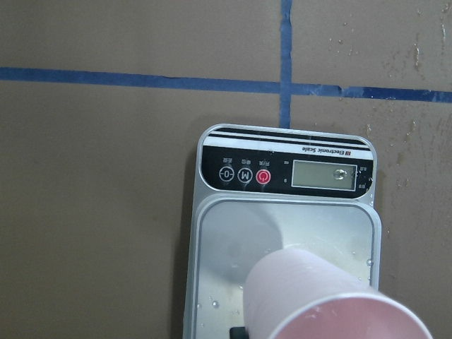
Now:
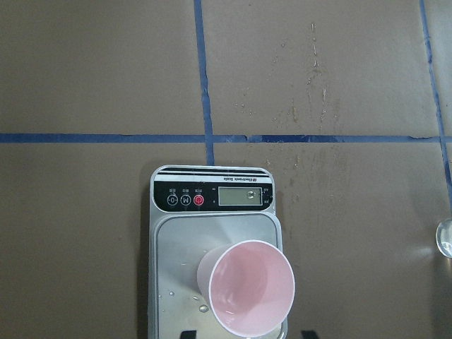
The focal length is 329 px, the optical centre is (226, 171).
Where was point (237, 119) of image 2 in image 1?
[330, 61]
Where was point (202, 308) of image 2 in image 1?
hidden
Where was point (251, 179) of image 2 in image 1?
[343, 152]
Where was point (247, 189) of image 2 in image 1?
[335, 166]
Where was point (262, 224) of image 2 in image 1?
[354, 220]
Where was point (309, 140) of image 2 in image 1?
[435, 98]
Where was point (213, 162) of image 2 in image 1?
[289, 123]
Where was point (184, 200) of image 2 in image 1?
[243, 175]
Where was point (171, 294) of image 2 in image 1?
[215, 304]
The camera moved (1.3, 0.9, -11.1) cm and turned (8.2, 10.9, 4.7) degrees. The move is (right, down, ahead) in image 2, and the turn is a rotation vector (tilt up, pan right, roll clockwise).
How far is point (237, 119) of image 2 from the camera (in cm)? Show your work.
Same point in image 1: (330, 61)
Lens distortion: small
Without the rotation = (330, 61) rotated by (-8.2, -10.9, -4.7) degrees = (255, 109)
Parallax in x = 255 − 237 = 18 px
Pixels from centre = 255 − 226 = 29 px
Depth = (focal length × move right − pixels from centre × move ahead) ÷ parallax = (329 × 1.3 − 29 × (-11.1)) ÷ 18 = (427.7 − (-321.9)) ÷ 18 = 749.6 ÷ 18 = 41.6 cm
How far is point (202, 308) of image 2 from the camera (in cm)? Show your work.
Same point in image 1: hidden, so can't triangulate
Depth ≈ 33.8 cm
